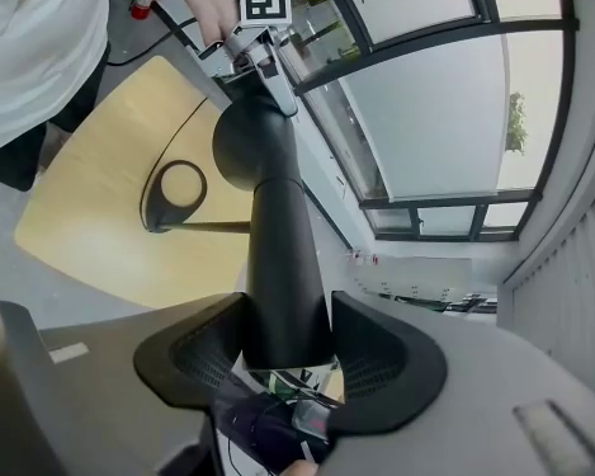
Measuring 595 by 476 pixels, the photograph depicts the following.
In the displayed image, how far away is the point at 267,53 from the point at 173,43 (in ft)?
5.218

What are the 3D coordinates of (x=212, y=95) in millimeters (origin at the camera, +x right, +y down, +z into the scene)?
(-681, -1111, 1174)

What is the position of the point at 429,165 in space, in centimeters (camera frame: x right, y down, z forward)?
(130.5, -65.1, 158.8)

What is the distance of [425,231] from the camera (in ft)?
8.394

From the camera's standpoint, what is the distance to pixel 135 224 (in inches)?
15.07

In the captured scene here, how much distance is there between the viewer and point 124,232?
36.7 cm

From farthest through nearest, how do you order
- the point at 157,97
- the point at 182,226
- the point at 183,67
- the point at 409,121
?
the point at 409,121
the point at 183,67
the point at 157,97
the point at 182,226

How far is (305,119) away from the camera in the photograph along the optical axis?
57.33 inches

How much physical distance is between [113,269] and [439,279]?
3.102 meters

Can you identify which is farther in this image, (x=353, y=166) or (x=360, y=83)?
(x=353, y=166)

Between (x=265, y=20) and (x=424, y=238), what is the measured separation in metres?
3.168

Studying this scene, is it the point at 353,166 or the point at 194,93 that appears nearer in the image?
the point at 194,93

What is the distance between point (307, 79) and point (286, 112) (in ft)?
4.819

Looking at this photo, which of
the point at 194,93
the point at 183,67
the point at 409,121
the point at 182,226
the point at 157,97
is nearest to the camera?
the point at 182,226

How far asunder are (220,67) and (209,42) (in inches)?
1.72

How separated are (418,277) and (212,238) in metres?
2.805

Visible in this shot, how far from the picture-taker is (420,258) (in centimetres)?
257.3

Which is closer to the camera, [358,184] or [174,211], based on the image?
[174,211]

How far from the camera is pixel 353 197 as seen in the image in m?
2.291

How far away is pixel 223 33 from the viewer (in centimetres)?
15.5

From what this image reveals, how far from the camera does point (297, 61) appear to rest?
1.114 m

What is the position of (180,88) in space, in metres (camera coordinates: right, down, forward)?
(-0.340, -0.419, 0.389)

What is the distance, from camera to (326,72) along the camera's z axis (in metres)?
1.096
